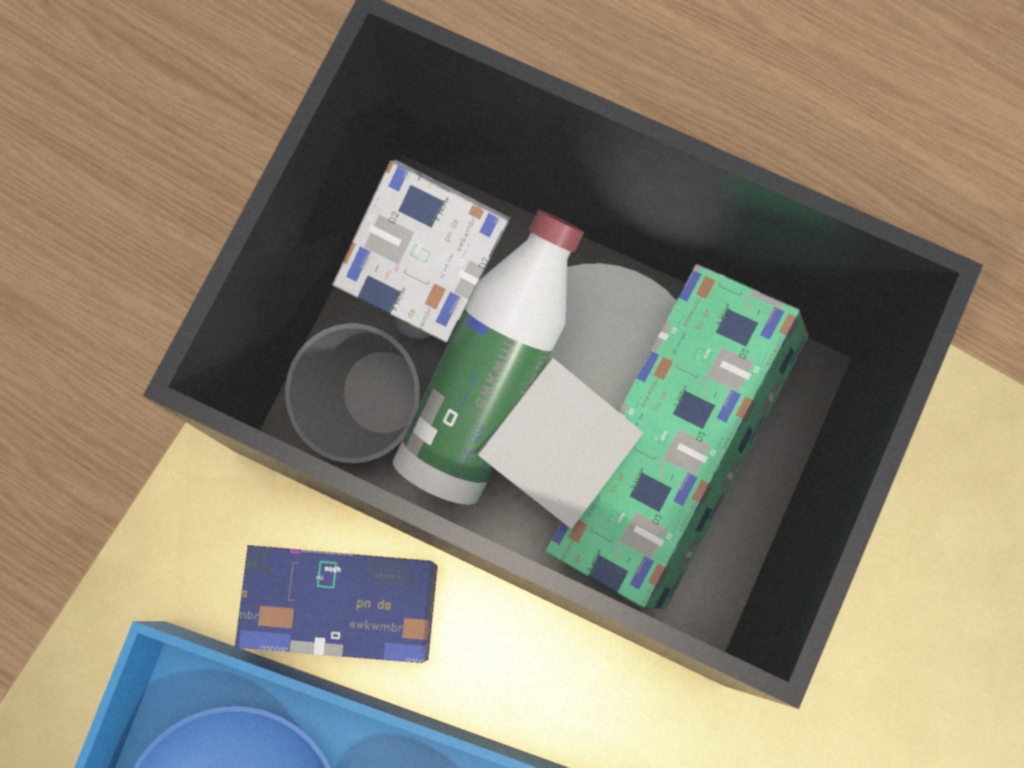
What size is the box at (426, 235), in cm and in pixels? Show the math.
Actual size ≈ 8.1 cm
Edges: (389, 312), (450, 188)
Size in pixels = √((450 - 389)² + (312 - 188)²) = 138 px
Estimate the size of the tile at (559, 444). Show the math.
Actual size ≈ 7.3 cm
Edges: (524, 491), (597, 395)
Size in pixels = √((597 - 524)² + (491 - 395)²) = 121 px
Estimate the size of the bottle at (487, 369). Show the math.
Actual size ≈ 17.7 cm
Edges: (428, 491), (562, 220)
Size in pixels = √((562 - 428)² + (491 - 220)²) = 302 px
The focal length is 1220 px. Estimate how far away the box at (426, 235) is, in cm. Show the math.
Distance from the camera = focal length · actual size / size in pixels = 1220 · 8.1 / 138 = 71.6 cm
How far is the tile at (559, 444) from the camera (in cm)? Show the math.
Distance from the camera = focal length · actual size / size in pixels = 1220 · 7.3 / 121 = 73.6 cm
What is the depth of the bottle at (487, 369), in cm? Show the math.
Distance from the camera = focal length · actual size / size in pixels = 1220 · 17.7 / 302 = 71.5 cm
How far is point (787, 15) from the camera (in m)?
1.713
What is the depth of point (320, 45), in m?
1.705
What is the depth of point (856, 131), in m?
1.680
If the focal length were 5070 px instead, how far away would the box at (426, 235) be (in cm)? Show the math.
Distance from the camera = focal length · actual size / size in pixels = 5070 · 8.1 / 138 = 297.6 cm
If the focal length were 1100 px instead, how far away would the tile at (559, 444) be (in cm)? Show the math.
Distance from the camera = focal length · actual size / size in pixels = 1100 · 7.3 / 121 = 66.4 cm
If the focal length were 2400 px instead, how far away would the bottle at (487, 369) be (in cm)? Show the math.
Distance from the camera = focal length · actual size / size in pixels = 2400 · 17.7 / 302 = 140.7 cm
